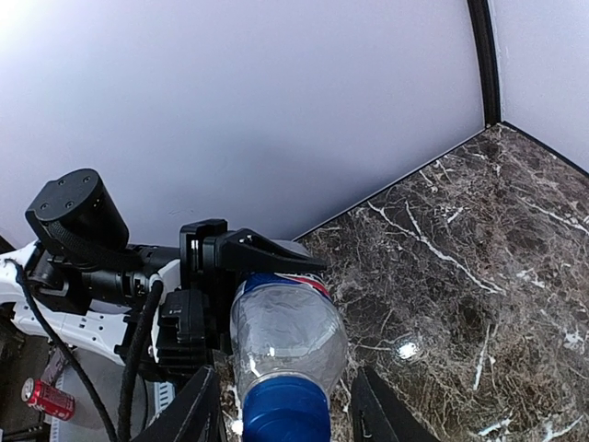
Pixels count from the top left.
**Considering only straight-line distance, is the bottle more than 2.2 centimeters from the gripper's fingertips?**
Yes

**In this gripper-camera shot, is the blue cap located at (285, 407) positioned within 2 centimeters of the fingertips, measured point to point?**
Yes

